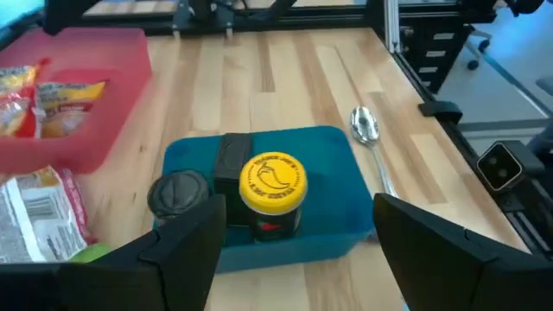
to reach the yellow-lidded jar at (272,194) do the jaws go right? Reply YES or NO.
NO
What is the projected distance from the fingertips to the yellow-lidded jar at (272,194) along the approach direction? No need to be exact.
8 cm
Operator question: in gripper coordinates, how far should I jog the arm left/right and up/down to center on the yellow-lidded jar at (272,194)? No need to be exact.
1 cm left and 4 cm down
